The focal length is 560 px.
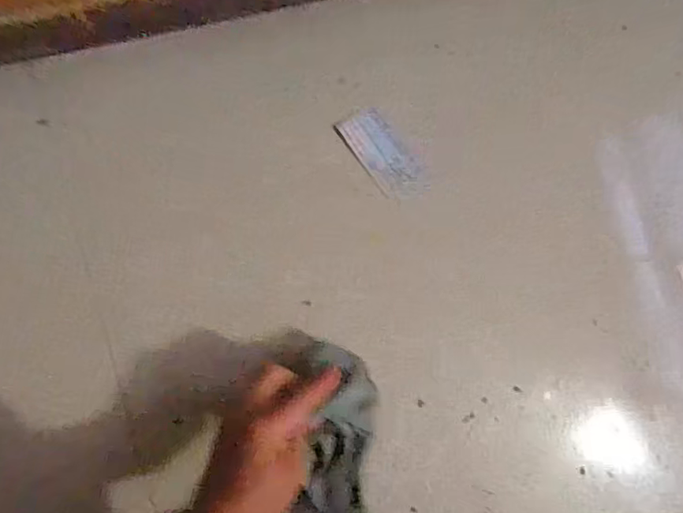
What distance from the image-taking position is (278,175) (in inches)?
22.01

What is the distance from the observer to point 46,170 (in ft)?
1.714

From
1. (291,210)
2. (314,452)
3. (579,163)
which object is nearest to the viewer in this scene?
(314,452)

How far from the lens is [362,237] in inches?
22.50

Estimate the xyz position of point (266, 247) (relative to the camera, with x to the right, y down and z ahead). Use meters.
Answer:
(-0.076, -0.009, 0.562)

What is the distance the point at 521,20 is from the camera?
60.5 centimetres

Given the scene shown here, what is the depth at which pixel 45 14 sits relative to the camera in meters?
0.381

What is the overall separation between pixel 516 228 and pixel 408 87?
191mm

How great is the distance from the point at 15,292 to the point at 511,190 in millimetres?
511

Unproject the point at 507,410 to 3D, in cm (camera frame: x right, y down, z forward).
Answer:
(17.2, 15.9, 58.0)

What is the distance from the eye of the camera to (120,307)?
531mm

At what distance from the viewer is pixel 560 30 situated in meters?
0.614

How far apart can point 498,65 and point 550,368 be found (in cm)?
33.5

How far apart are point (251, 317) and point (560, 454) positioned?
0.354 metres

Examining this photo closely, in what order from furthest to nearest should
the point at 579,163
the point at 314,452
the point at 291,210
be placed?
the point at 579,163 > the point at 291,210 > the point at 314,452

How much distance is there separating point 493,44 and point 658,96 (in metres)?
0.198

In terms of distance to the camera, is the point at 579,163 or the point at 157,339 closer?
the point at 157,339

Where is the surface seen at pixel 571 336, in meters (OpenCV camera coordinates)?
(0.247, 0.086, 0.600)

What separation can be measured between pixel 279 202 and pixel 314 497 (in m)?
0.281

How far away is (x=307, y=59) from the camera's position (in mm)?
552

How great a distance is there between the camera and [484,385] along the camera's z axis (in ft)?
1.911

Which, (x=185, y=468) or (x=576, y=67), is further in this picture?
(x=576, y=67)

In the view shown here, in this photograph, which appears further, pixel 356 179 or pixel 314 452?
pixel 356 179
